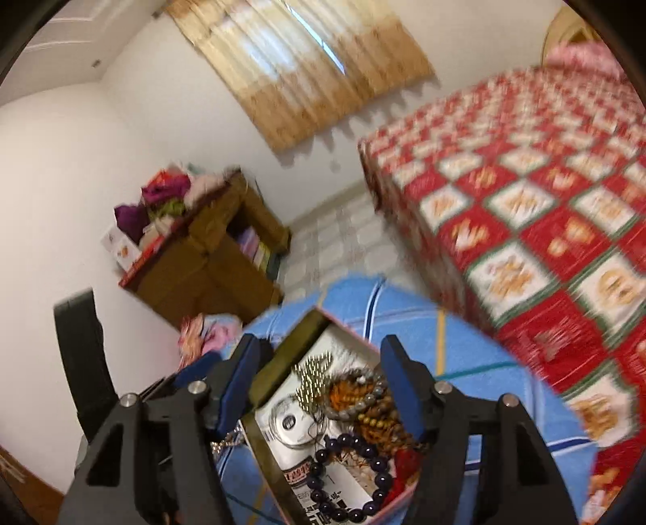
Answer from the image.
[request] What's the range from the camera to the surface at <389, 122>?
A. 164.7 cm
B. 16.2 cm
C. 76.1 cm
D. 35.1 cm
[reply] A
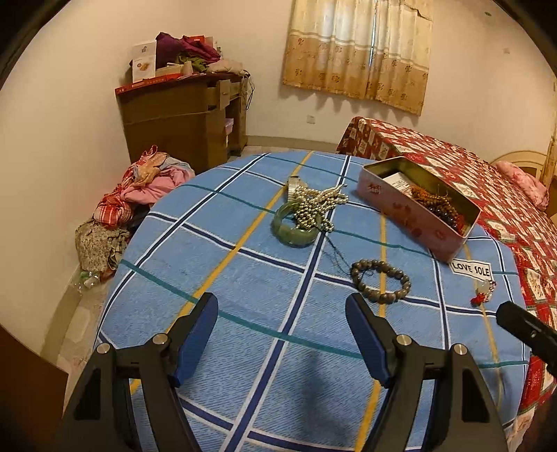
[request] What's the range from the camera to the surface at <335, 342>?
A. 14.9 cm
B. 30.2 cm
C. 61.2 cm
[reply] A
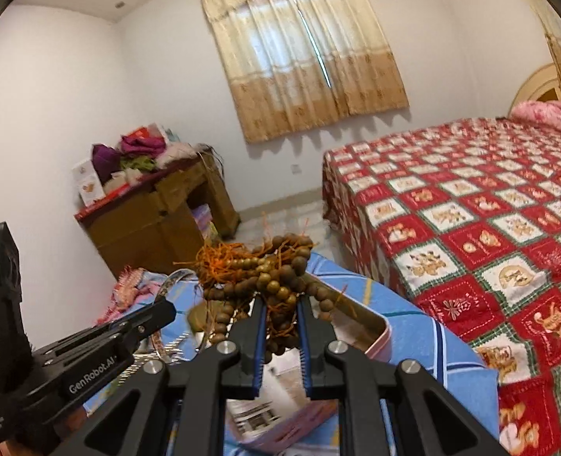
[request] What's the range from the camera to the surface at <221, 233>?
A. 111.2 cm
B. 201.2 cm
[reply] B
